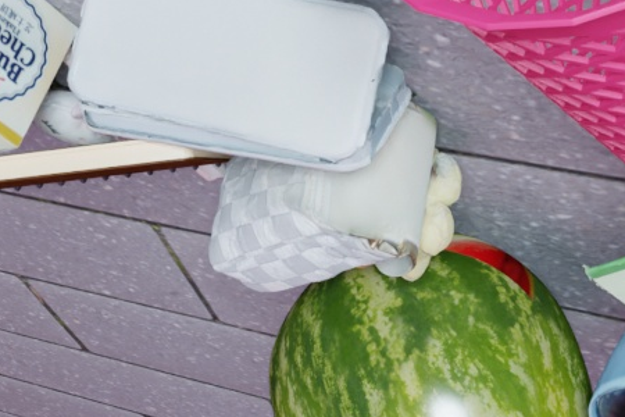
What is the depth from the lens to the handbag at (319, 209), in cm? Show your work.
Edges: (209, 258), (462, 180)
Physical span across the line of sight ~ 17.9 cm
Span in pixels = sqrt((462 - 209)**2 + (258 - 180)**2) = 265 px
Focal length ~ 1270 px
Distance from the camera = focal length * physical span / span in pixels = 1270 * 17.9 / 265 = 85.8 cm
